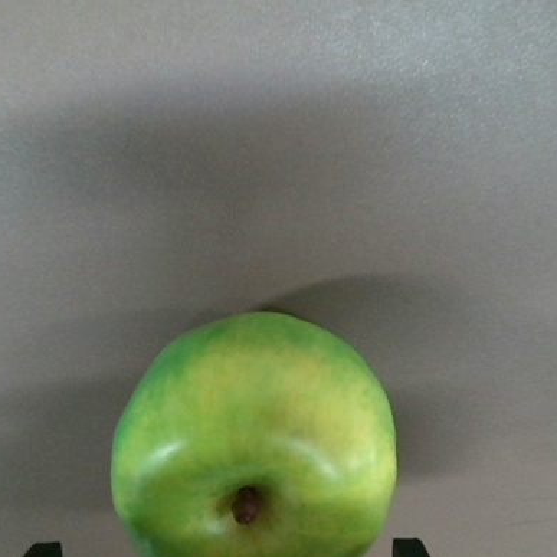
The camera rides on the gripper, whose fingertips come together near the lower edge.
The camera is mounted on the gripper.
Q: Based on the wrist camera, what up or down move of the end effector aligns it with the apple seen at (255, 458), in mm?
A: 36 mm up
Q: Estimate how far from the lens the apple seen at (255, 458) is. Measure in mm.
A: 136 mm
